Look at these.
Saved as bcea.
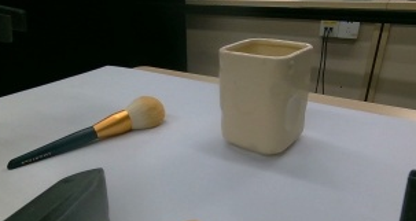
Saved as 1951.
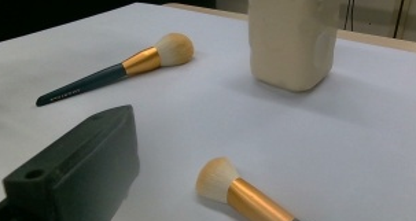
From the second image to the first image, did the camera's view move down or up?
Up

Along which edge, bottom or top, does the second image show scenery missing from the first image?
Bottom

